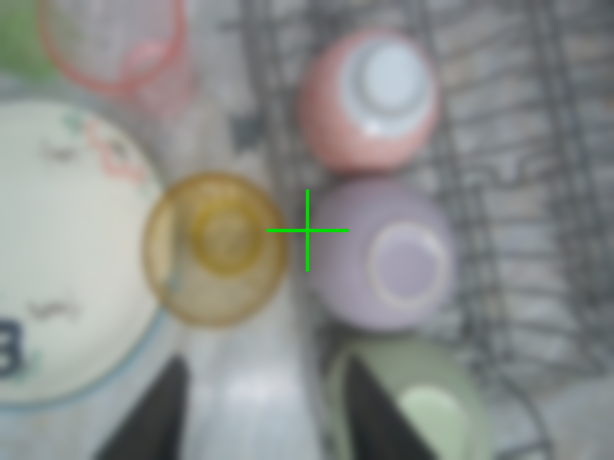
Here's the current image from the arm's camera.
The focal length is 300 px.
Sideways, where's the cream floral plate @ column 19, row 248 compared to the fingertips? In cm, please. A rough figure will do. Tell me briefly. 18 centimetres left, approximately.
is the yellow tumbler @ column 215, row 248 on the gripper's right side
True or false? False.
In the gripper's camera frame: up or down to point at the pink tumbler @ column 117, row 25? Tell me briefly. Looks like up.
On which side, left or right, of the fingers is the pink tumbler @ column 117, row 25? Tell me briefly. Left, I think.
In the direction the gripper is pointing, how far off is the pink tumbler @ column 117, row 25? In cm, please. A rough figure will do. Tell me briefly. Looks like 24 centimetres.
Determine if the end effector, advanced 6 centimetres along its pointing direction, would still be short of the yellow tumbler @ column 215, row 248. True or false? True.
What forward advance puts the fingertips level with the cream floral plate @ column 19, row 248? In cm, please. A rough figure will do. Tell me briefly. 13 centimetres.
